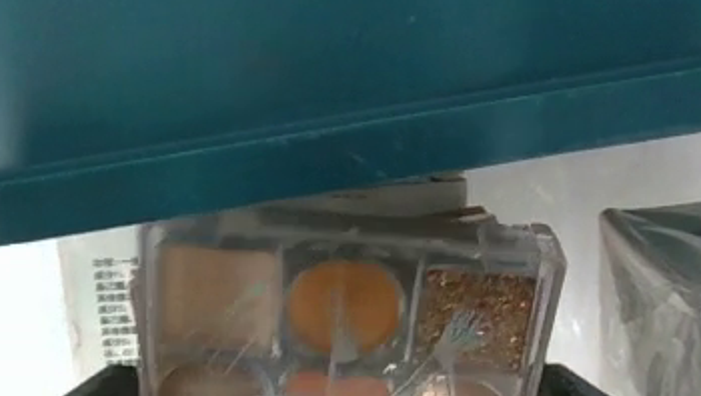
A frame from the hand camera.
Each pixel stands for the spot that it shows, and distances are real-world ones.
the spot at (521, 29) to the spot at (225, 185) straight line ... 4 cm.
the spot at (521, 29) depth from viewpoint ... 10 cm.
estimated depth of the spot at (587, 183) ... 28 cm.
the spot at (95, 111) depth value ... 10 cm.
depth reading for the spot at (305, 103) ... 10 cm.
